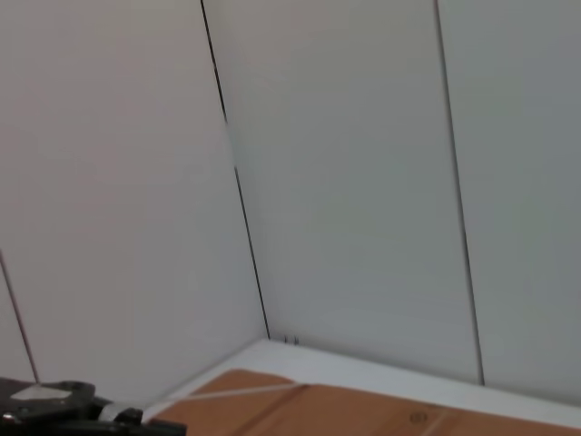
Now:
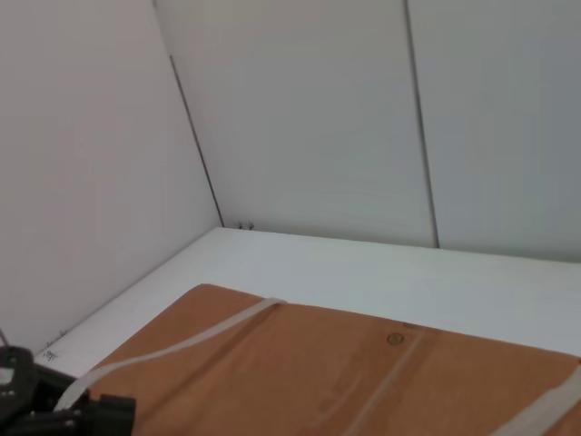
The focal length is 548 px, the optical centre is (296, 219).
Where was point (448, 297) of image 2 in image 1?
out of view
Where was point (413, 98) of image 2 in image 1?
[461, 238]
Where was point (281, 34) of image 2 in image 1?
[342, 169]
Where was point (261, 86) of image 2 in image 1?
[319, 212]
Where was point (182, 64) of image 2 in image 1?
[249, 186]
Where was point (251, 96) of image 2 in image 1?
[308, 220]
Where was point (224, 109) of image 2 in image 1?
[283, 229]
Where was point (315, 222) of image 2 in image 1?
[359, 344]
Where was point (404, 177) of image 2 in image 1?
[450, 311]
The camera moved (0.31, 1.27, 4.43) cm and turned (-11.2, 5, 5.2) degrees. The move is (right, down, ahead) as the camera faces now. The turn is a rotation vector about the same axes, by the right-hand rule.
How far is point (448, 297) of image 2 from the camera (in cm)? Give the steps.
Same point in image 1: out of view, so can't triangulate
Estimated depth ≈ 59.7 cm
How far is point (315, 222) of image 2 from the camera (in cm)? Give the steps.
Same point in image 1: (359, 344)
Lens distortion: small
Without the rotation = (359, 344) rotated by (11.2, -5, -5.2) degrees = (316, 231)
Shift in y = 231 - 222 = 9 px, too small to triangulate
Estimated depth ≈ 80.4 cm
